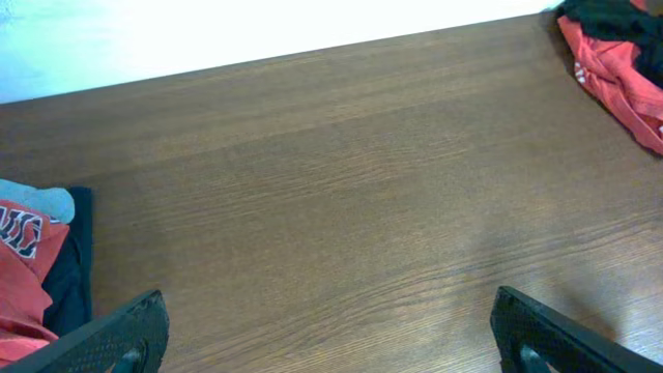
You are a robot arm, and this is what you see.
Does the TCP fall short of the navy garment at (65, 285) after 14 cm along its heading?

yes

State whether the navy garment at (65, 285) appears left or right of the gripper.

left

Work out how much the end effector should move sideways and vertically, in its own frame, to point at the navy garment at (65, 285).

left: 27.3 cm, down: 16.8 cm

